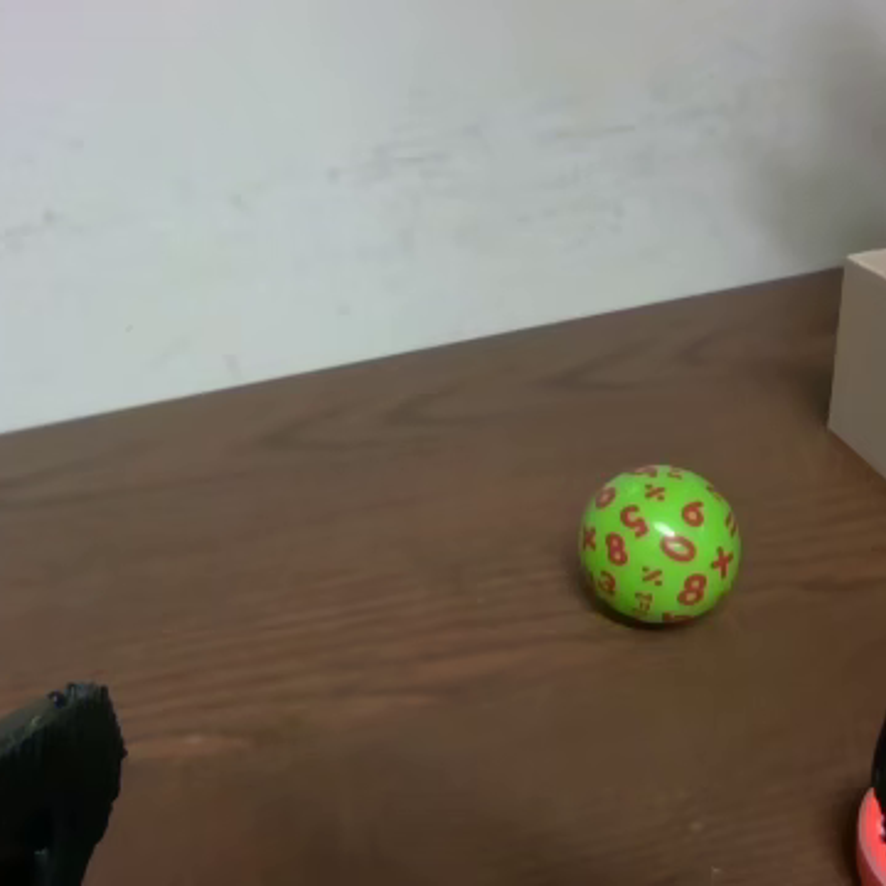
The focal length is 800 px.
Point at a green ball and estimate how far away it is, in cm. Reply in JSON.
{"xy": [660, 530], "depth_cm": 30.9}
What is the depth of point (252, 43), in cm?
49.9
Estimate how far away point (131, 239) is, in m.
0.540
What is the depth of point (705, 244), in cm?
62.5
